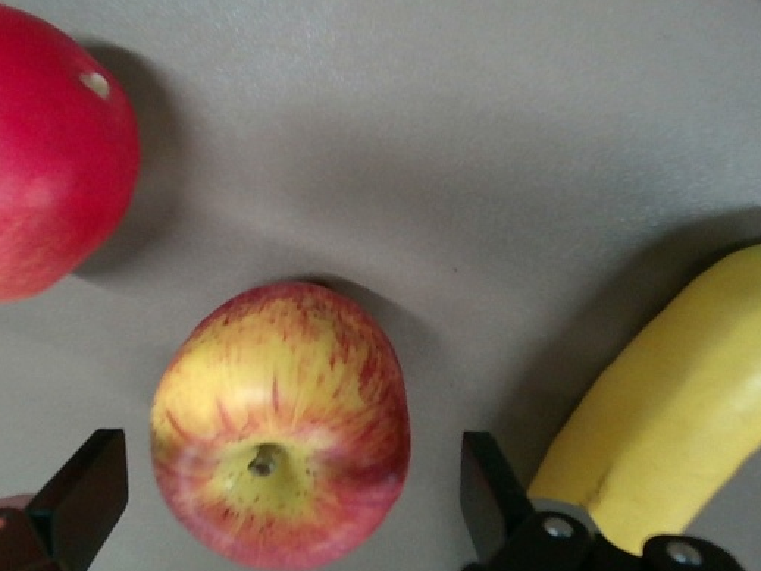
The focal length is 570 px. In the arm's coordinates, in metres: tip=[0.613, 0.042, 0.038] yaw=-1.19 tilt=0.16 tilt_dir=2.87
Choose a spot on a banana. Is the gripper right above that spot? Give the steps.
Banana: at (698, 391)
Spot straight below the gripper: (293, 462)
Offset right in the picture ≈ 0.111 m
Offset up in the picture ≈ 0.024 m
Picture right, in the arm's axes = (cos(yaw), sin(yaw)) = (cos(-1.19), sin(-1.19)) = (0.372, -0.928)
Picture up, in the arm's axes = (-sin(yaw), cos(yaw)) = (0.928, 0.372)
Move = offset right × picture right + offset up × picture up = 0.111 × (0.372, -0.928) + 0.024 × (0.928, 0.372) = (0.064, -0.094) m
Target = tip + move = (0.613, 0.042) + (0.064, -0.094) = (0.677, -0.052) m
Length of the move = √(0.064² + (-0.094)²) = 0.114 m
Lined up (within 0.02 m)? 0.114 ≥ 0.02, so no
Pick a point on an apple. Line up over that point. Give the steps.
Apple: at (281, 416)
Spot straight below the gripper: (293, 462)
Offset right in the picture ≈ 0.001 m
Offset up in the picture ≈ 0.027 m
Picture right, in the arm's axes = (cos(yaw), sin(yaw)) = (cos(-1.19), sin(-1.19)) = (0.372, -0.928)
Picture up, in the arm's axes = (-sin(yaw), cos(yaw)) = (0.928, 0.372)
Move = offset right × picture right + offset up × picture up = 0.001 × (0.372, -0.928) + 0.027 × (0.928, 0.372) = (0.025, 0.009) m
Target = tip + move = (0.613, 0.042) + (0.025, 0.009) = (0.638, 0.051) m
Length of the move = √(0.025² + 0.009²) = 0.027 m
Lined up before the move (within 0.02 m)? 0.027 ≥ 0.02, so no
